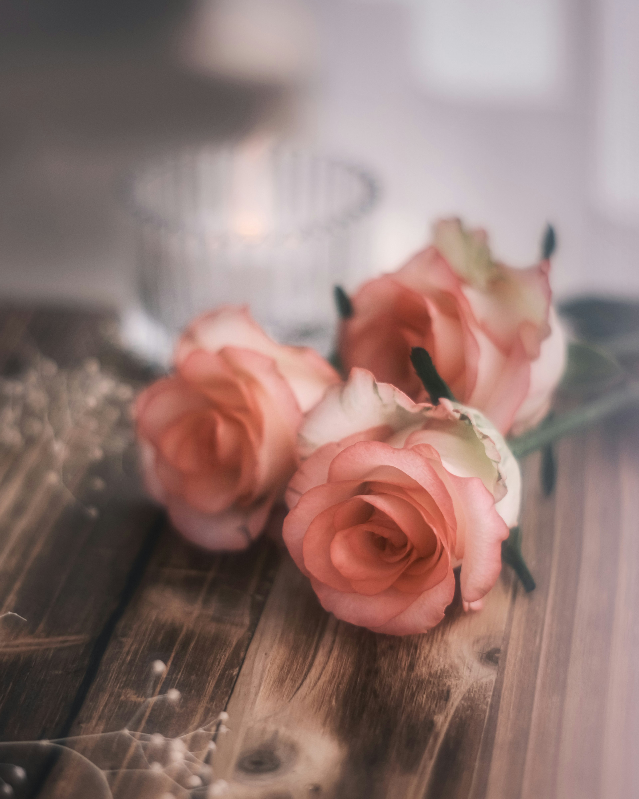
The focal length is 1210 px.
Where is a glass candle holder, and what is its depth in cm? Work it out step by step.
Location: (248, 240)
Edges: (137, 259), (367, 220)
Size in pixels = √((367 - 137)² + (259 - 220)²) = 233 px
Physical size ≈ 8.6 cm
Depth = focal length × physical size / size in pixels = 1210 × 8.6 / 233 = 44.7 cm
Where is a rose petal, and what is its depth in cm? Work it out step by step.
Location: (255, 339)
Edges: (194, 321), (336, 382)
Size in pixels = √((336 - 194)² + (382 - 321)²) = 155 px
Physical size ≈ 4.1 cm
Depth = focal length × physical size / size in pixels = 1210 × 4.1 / 155 = 32.0 cm
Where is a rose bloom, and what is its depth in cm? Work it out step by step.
Location: (398, 506)
Edges: (386, 383), (410, 633)
Size in pixels = √((410 - 386)² + (633 - 383)²) = 251 px
Physical size ≈ 6.0 cm
Depth = focal length × physical size / size in pixels = 1210 × 6.0 / 251 = 28.9 cm
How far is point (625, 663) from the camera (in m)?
0.305
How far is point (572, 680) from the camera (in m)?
0.300
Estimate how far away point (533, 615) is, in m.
0.318
